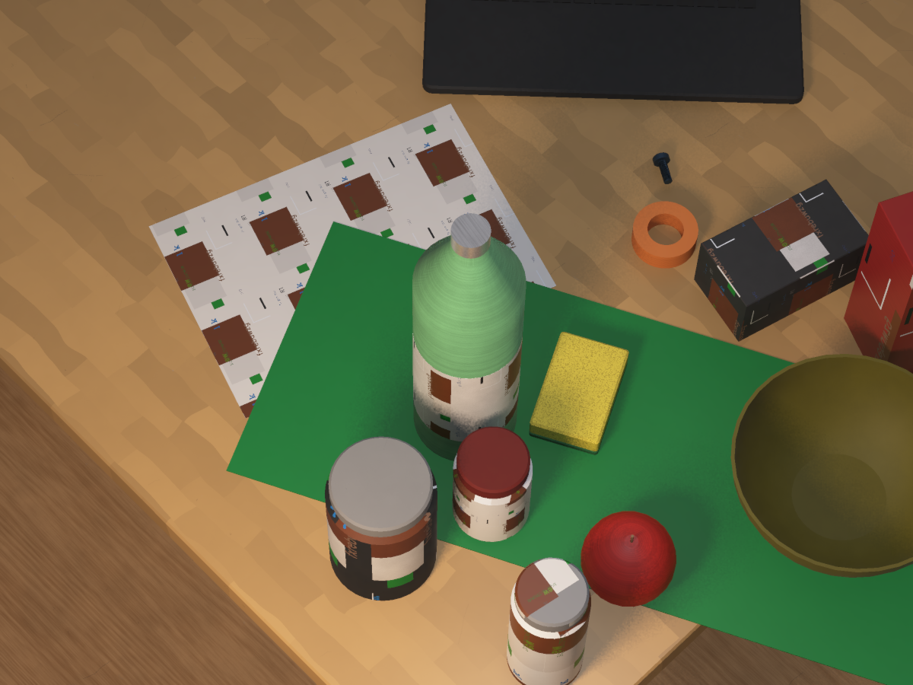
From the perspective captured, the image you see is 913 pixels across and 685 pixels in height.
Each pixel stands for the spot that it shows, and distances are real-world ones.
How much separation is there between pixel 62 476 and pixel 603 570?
103.9 cm

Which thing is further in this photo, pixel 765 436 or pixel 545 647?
pixel 765 436

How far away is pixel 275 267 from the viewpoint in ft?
7.432

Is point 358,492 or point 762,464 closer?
point 358,492

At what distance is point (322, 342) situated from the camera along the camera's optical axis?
2.230m

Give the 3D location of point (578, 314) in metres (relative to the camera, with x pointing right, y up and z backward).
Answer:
(0.106, 0.024, -2.246)

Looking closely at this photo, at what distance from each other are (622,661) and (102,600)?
937 millimetres

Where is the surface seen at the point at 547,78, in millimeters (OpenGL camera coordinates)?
(83, 240, -2347)

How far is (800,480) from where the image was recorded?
2169mm

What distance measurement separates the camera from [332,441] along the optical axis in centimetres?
218.6

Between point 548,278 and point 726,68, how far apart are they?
27.1 centimetres

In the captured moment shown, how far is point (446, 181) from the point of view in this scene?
2.308m

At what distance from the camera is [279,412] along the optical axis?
2.198 m

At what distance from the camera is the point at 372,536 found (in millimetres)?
2009

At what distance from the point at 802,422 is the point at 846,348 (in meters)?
0.095

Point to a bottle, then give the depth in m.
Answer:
[466, 336], 1.978 m

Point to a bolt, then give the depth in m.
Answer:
[663, 166], 2.306 m

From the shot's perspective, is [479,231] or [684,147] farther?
[684,147]

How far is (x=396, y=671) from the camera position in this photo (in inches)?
82.33
